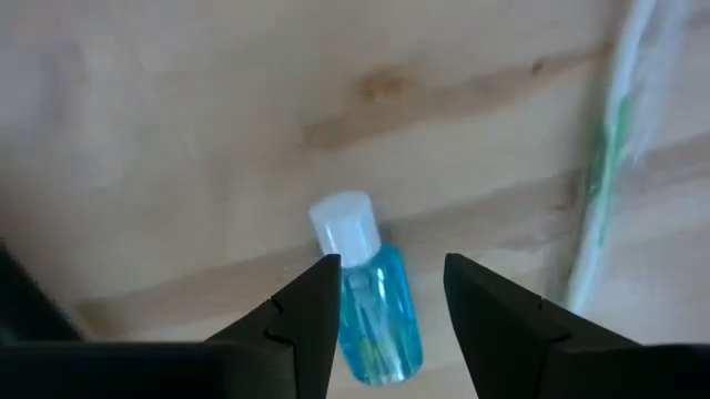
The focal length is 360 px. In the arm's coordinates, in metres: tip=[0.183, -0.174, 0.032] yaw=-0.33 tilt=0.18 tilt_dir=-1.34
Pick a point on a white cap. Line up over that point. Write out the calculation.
White cap: at (348, 229)
Spot straight below the gripper: (376, 214)
Error right in the image ~ -0.011 m
Error up in the image ~ -0.002 m
Image right, in the arm's axes = (cos(yaw), sin(yaw)) = (cos(-0.33), sin(-0.33)) = (0.946, -0.324)
Image up, in the arm's axes = (-sin(yaw), cos(yaw)) = (0.324, 0.946)
Move = error right * image right + error up * image up = -0.011 * (0.946, -0.324) + (-0.002) * (0.324, 0.946) = (-0.011, 0.002) m
New position = tip + move = (0.183, -0.174) + (-0.011, 0.002) = (0.172, -0.172) m
Distance to move = sqrt((-0.011)**2 + 0.002**2) = 0.011 m
Already lined up (within 0.02 m)? 0.011 < 0.02, so yes
